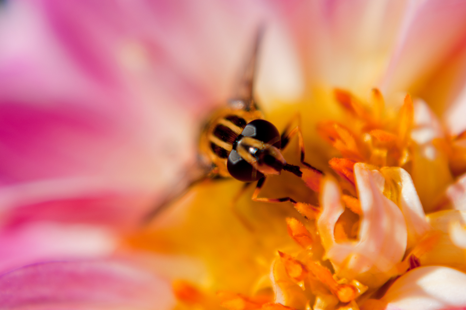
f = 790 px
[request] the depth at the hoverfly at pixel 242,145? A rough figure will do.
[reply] ~0.03 metres
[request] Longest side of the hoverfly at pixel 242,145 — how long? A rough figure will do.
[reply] ~0.01 metres
